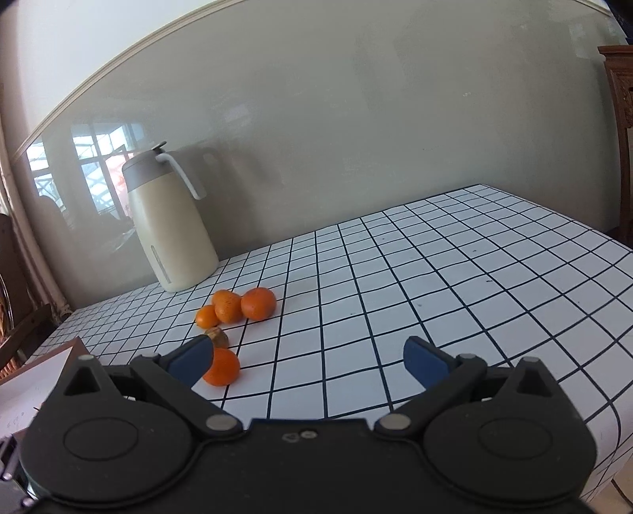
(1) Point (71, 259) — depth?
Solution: Somewhere near 0.66 m.
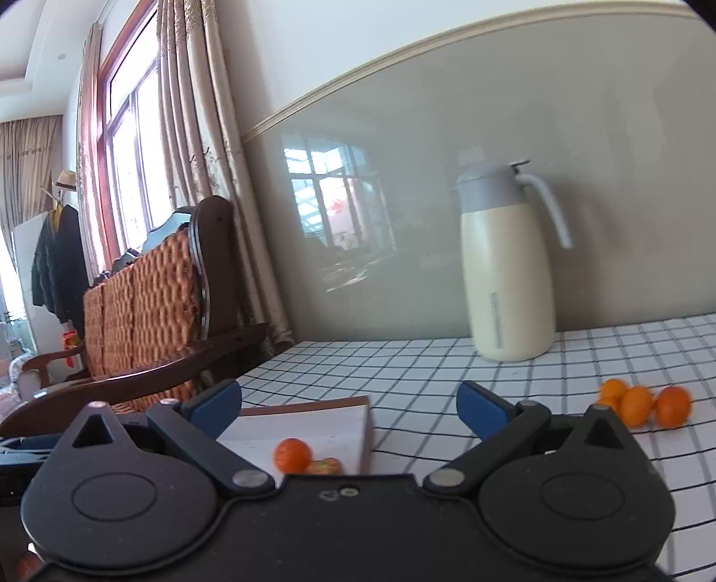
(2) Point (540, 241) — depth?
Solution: Somewhere near 0.40 m.
